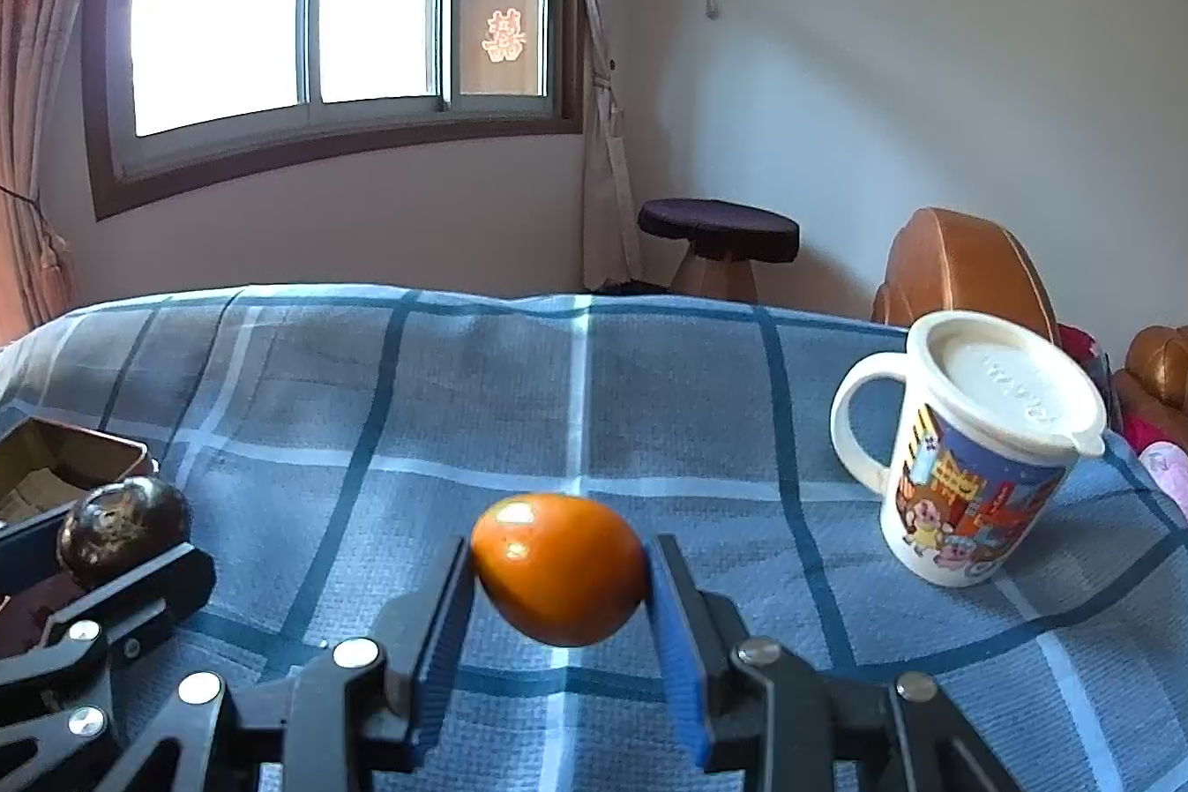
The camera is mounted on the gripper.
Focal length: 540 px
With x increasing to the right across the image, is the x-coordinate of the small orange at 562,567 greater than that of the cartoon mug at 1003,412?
No.
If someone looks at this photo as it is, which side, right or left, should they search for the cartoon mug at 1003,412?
Right.
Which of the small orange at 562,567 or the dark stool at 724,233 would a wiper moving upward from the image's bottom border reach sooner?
The small orange.
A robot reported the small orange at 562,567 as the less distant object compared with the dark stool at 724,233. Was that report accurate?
Yes.
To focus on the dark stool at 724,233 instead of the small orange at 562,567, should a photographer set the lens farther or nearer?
Farther.
